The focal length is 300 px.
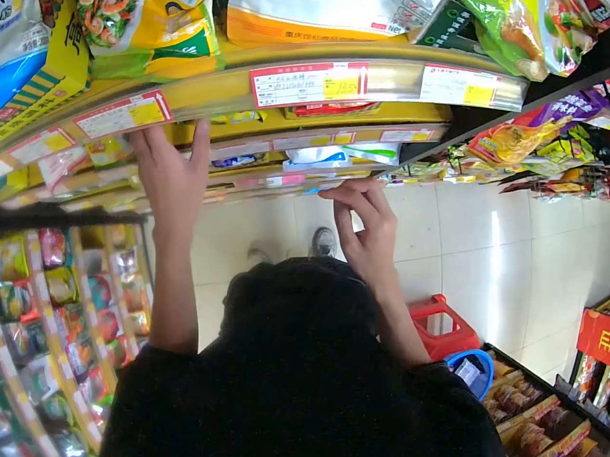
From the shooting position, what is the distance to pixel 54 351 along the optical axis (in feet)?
1.905

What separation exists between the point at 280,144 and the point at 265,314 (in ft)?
0.879

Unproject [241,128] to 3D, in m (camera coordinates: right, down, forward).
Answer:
(-0.083, -0.135, 0.374)

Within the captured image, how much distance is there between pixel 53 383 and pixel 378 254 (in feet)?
3.103

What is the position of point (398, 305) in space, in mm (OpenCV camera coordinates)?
(134, 106, 395)

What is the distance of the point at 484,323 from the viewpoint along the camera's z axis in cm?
167.4

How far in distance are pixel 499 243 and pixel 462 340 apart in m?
0.733

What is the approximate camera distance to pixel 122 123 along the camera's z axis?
0.221 m

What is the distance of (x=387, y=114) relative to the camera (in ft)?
1.328

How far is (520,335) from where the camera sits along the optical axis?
1658 millimetres

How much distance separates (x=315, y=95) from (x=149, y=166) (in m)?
0.196

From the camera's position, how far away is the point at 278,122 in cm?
39.5

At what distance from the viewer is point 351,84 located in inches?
8.91

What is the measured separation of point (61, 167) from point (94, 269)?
760mm

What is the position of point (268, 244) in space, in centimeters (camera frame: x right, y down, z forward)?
(-18.0, 7.7, 144.6)

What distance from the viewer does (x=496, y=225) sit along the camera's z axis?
1.533 m

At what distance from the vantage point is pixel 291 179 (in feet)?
2.638
